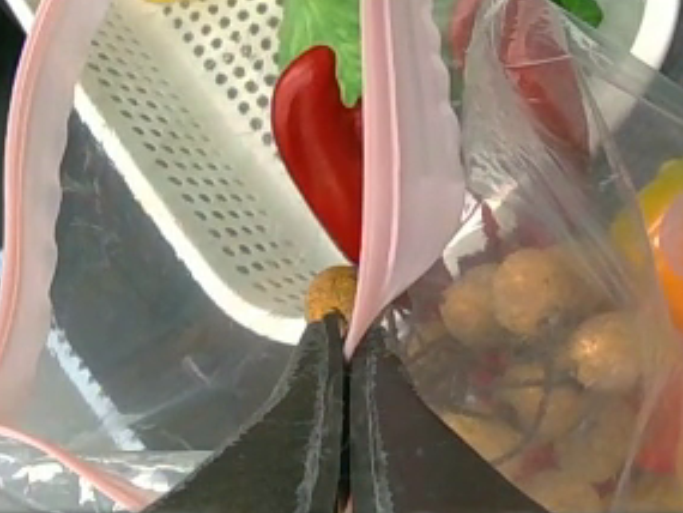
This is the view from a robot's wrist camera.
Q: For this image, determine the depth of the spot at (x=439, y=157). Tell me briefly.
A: 6.3 in or so.
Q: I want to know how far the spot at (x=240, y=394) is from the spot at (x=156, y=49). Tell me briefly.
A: I'd say 7.8 in.
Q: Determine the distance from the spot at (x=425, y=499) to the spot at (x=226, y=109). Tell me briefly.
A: The distance is about 17.4 in.
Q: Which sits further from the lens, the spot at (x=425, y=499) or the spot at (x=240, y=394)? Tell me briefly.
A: The spot at (x=240, y=394) is further.
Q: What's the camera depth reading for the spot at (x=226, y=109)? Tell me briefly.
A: Maybe 20.0 in.
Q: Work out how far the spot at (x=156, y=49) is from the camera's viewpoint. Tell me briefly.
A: The camera is 20.7 in from the spot at (x=156, y=49).
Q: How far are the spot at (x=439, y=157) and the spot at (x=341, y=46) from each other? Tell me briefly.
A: approx 9.1 in
